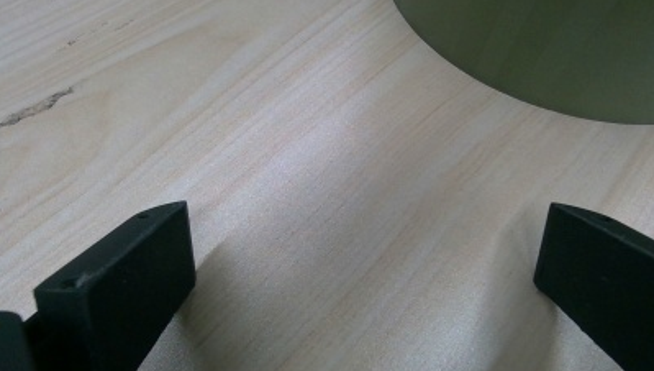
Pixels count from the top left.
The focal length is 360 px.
Q: Is the gap between the camera and the surface at (331, 325) smaller than 0.2 metres?
A) No
B) Yes
A: B) Yes
Q: Less than 0.061 metres from the camera: is that where the surface at (441, 276) is?
A) Yes
B) No
A: B) No
Q: Guess how far the surface at (530, 212) is from the lens.
A) 0.034 metres
B) 0.050 metres
C) 0.104 metres
D) 0.072 metres
A: C) 0.104 metres
Q: Quick one: depth of the surface at (481, 202)?
A) 0.219 metres
B) 0.454 metres
C) 0.051 metres
D) 0.106 metres
A: D) 0.106 metres
